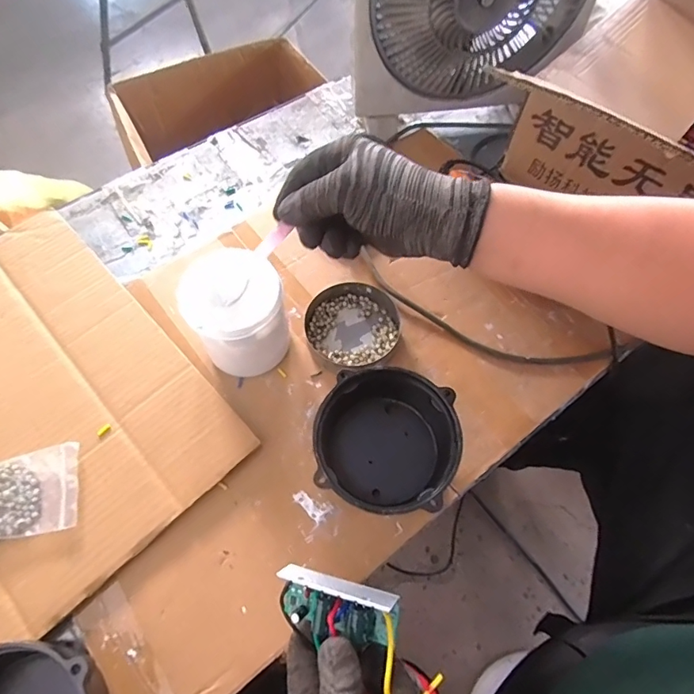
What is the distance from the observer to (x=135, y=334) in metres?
0.521

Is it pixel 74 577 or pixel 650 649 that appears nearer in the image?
pixel 650 649

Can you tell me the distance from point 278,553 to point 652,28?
82.1cm

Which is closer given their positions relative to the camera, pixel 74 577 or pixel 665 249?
pixel 665 249

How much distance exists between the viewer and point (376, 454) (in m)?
0.455

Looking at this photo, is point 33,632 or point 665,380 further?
point 665,380

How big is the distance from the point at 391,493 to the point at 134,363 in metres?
0.307

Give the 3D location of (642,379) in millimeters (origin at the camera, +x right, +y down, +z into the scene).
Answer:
(363, 40, 570)

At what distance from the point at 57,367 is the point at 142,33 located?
179.2cm

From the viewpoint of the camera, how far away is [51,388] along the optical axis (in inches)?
19.33

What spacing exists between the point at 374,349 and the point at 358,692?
314mm

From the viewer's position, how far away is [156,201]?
0.639 m

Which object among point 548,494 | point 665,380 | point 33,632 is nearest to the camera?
point 33,632

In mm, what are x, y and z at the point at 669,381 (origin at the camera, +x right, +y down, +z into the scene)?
(382, 41, 550)

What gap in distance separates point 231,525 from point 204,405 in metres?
0.122

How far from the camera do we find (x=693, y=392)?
0.532 meters

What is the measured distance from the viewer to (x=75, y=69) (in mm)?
1768

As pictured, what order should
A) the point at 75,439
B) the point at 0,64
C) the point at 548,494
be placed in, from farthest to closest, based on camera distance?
the point at 0,64, the point at 548,494, the point at 75,439

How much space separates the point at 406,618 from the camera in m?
0.867

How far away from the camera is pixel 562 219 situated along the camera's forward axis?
31.1cm

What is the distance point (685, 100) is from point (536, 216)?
46.1 centimetres

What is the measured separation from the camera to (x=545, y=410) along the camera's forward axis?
0.491 meters

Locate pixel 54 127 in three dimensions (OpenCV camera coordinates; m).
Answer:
(-1.027, -0.768, 1.627)
